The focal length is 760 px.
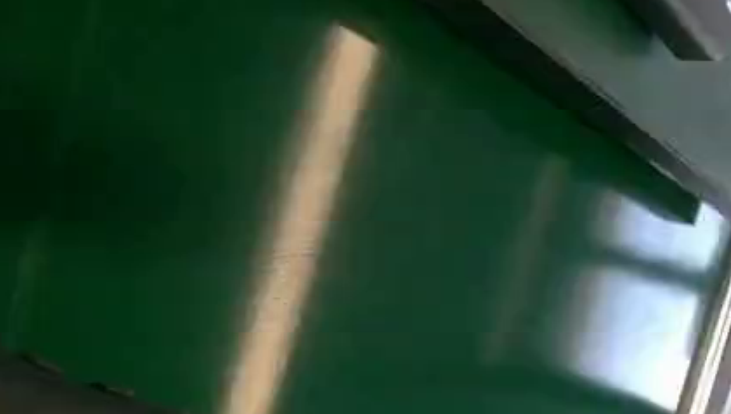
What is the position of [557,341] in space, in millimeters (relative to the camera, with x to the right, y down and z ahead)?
(135, 94, 513)

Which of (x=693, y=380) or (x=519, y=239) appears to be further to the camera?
(x=693, y=380)

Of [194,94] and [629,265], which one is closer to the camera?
[194,94]

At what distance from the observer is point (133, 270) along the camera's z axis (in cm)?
29.1

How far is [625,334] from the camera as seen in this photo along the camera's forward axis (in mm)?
584

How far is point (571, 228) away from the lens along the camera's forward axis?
0.496 meters

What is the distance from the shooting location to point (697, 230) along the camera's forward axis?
0.632 m

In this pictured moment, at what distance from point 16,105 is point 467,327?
27.3 cm

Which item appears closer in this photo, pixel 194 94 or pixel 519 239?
pixel 194 94

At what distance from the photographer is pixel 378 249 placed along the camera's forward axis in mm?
377

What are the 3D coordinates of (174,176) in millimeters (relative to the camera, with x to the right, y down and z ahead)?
(-72, -11, 296)

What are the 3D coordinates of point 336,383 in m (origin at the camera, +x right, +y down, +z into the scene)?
(-0.014, 0.089, 0.375)

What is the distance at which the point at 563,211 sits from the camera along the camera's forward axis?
482mm

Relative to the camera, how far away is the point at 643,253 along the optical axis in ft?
1.873

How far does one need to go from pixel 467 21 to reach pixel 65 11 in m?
0.182

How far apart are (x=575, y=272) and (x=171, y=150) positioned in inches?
12.36

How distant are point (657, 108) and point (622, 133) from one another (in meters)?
0.026

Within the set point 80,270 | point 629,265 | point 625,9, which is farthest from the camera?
point 629,265

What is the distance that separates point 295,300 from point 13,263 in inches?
4.91

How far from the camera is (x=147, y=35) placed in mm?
279

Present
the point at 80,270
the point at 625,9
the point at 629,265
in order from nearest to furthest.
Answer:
the point at 80,270 < the point at 625,9 < the point at 629,265

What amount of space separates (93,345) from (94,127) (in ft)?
0.263

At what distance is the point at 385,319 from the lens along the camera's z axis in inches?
15.41
